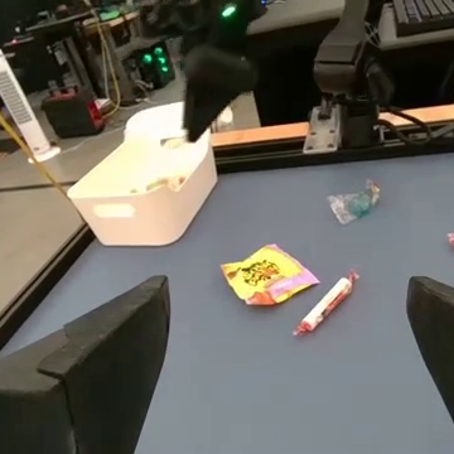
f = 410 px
Question: To bring the white bin at 134,220 to the middle of the view, should the image content be dragged left or right?
A: right B: left
Answer: A

Question: Which side of the frame, right or left, holds the white bin at 134,220?
A: left B: right
Answer: A

